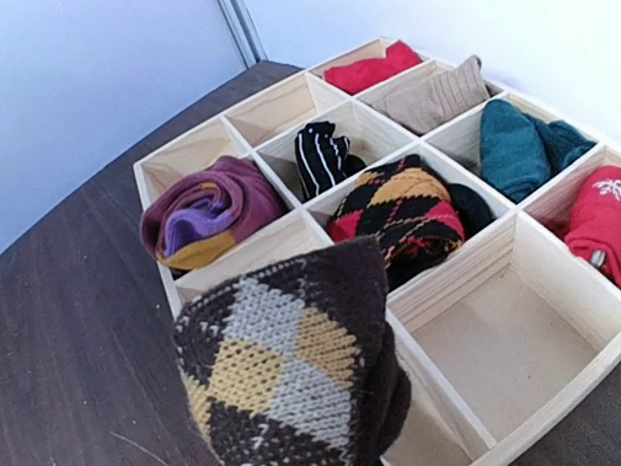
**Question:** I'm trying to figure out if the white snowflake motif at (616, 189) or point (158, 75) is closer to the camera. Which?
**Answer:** white snowflake motif at (616, 189)

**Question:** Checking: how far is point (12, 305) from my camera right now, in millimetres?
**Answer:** 353

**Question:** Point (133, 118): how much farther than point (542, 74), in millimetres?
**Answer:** 262

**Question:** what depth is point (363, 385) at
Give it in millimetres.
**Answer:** 77

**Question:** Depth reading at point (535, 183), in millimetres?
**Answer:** 207

